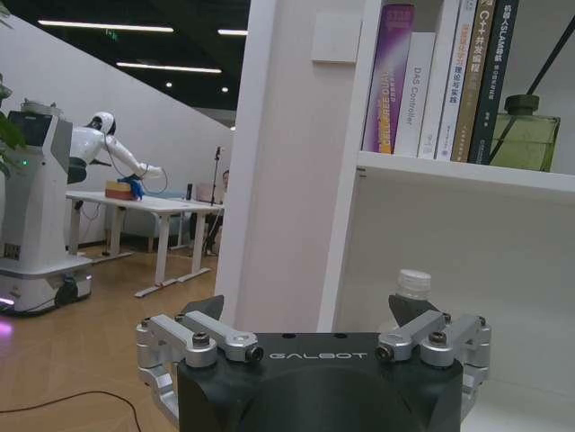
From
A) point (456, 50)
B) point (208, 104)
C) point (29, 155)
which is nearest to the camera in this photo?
point (456, 50)

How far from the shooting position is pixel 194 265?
357.3 cm

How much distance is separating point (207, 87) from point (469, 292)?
21.198ft

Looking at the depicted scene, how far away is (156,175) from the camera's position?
291.9cm

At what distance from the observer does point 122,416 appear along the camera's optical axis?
1465mm

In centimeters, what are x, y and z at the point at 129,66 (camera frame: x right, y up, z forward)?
(-282.3, 274.3, 625.1)

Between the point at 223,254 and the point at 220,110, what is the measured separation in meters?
6.05

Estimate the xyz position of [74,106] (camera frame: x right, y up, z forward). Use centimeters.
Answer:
(-225.8, 119.5, 369.4)

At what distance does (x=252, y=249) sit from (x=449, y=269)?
14.98 inches

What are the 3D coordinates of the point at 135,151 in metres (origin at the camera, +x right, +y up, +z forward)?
(-1.977, 0.884, 4.543)

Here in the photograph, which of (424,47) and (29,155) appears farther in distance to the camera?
(29,155)

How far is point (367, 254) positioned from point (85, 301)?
258.1 centimetres

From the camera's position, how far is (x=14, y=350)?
183.8 cm

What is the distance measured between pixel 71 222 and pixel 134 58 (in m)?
4.35

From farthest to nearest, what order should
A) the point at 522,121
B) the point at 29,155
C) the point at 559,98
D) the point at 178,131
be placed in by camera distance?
the point at 178,131, the point at 29,155, the point at 559,98, the point at 522,121

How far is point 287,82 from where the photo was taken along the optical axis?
0.69 m

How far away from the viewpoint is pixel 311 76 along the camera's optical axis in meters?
0.68

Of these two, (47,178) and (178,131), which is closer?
(47,178)

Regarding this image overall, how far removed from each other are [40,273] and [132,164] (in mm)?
975

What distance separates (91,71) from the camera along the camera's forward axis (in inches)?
152.12

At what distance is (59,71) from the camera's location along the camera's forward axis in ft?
11.56

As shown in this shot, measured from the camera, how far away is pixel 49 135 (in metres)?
2.16

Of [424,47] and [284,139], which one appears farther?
[284,139]
